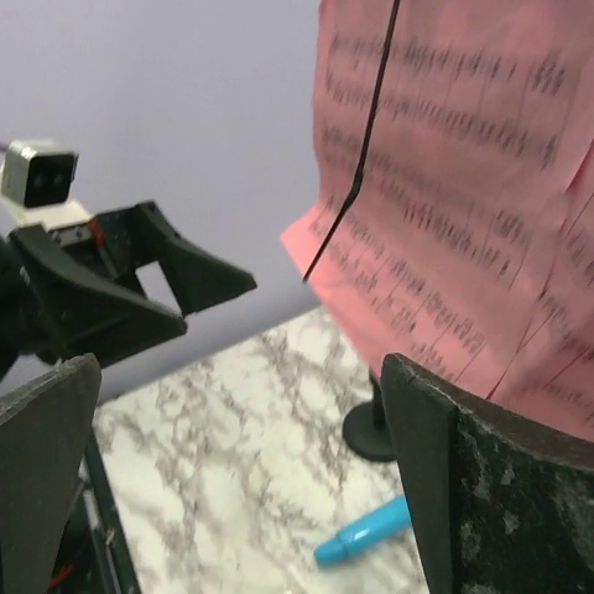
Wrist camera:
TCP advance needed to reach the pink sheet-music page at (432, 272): 7.4 centimeters
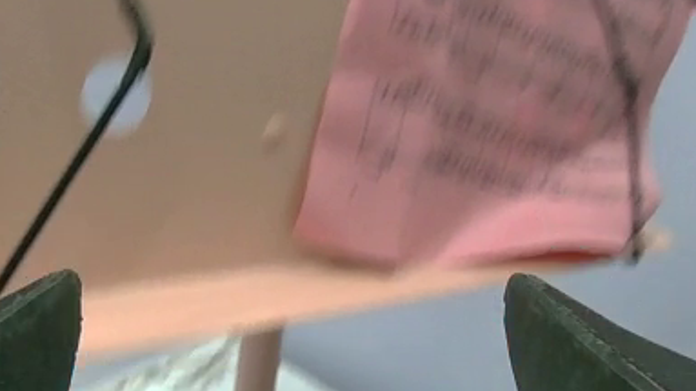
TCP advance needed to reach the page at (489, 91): 13.5 centimeters
